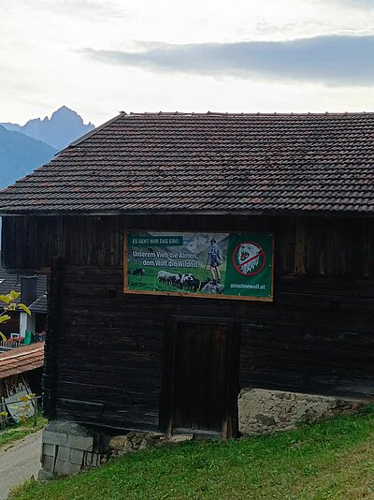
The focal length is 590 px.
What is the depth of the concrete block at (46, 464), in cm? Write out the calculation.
Edge pixels: (47, 455), (47, 471)
True size ≈ 33.2 cm
Apparent size = 471 - 455 = 16 px
Distance from the camera = focal length · true size / apparent size = 590 · 33.2 / 16 = 1224.2 cm
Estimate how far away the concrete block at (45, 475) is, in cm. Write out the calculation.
Edge pixels: (37, 475), (53, 475)
True size ≈ 33.6 cm
Apparent size = 53 - 37 = 16 px
Distance from the camera = focal length · true size / apparent size = 590 · 33.6 / 16 = 1239.0 cm
